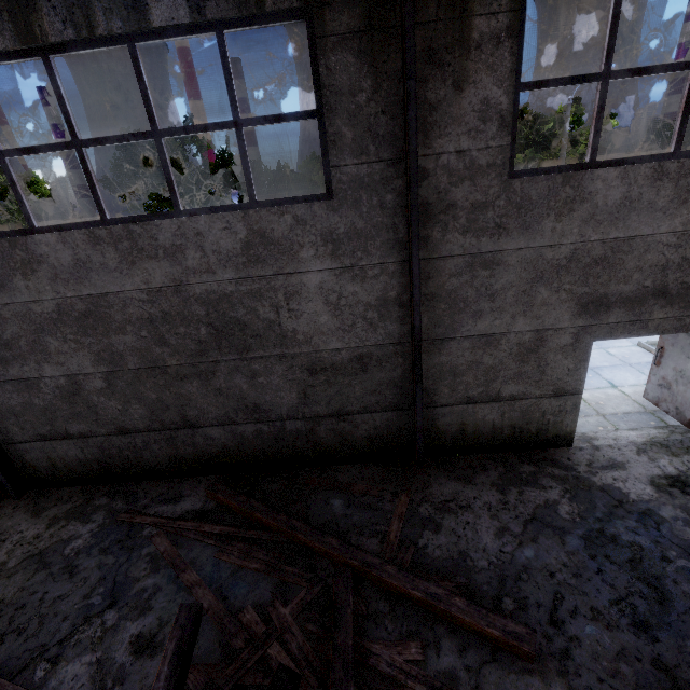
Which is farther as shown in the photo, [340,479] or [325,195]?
[340,479]

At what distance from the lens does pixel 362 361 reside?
587 cm

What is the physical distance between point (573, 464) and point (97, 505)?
29.0ft

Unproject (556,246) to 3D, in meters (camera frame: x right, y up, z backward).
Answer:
(3.12, 1.45, -5.09)

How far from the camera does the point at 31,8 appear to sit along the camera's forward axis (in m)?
4.03

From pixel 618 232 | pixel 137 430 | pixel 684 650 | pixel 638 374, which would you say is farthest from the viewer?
pixel 638 374

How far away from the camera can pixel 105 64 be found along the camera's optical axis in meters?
78.6

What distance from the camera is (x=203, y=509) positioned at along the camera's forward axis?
20.2ft

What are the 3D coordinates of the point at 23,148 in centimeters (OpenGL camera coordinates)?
(-435, 266, -466)

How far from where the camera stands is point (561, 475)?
6.00 metres

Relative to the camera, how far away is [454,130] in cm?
450

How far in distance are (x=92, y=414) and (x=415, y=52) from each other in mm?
7549

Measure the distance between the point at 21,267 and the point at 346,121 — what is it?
17.4ft

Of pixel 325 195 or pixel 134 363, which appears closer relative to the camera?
pixel 325 195

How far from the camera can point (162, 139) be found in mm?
4629

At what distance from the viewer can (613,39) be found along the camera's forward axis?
4168mm

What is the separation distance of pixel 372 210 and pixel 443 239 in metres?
1.13

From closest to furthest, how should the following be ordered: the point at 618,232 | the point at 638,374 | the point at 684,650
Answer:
the point at 684,650 < the point at 618,232 < the point at 638,374

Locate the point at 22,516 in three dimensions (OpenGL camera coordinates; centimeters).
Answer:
(-605, -322, -646)

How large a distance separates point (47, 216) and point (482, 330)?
29.0 meters

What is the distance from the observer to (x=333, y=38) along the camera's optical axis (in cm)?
412

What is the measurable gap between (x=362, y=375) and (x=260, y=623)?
366 cm

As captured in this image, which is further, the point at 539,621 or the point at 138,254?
the point at 138,254
